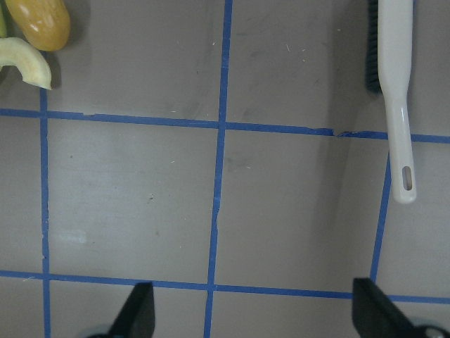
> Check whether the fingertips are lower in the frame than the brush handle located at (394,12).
yes
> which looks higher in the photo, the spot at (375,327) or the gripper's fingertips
the gripper's fingertips
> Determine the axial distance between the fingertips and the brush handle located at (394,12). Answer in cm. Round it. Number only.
24
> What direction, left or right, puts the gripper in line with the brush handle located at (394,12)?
right
